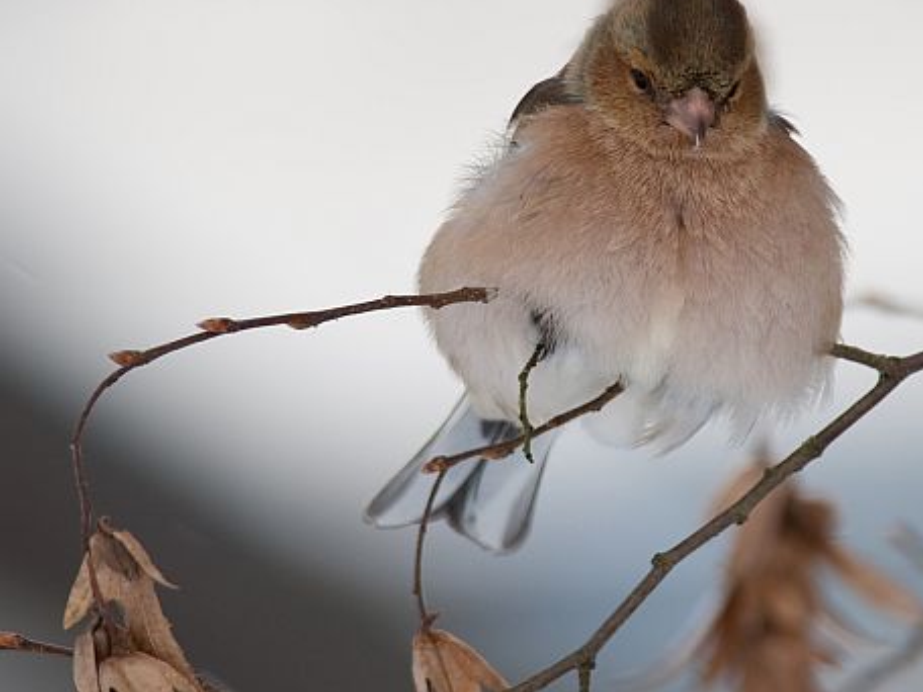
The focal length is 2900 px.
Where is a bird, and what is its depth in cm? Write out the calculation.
Position in the image: (628, 257)
Opposite edges: (466, 535), (753, 33)
Apparent size = √((753 − 466)² + (535 − 33)²) = 578 px
Physical size ≈ 11.0 cm
Distance from the camera = focal length × physical size / apparent size = 2900 × 11.0 / 578 = 55.2 cm
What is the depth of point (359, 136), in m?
0.789
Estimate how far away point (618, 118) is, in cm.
55.9
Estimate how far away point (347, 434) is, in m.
0.784
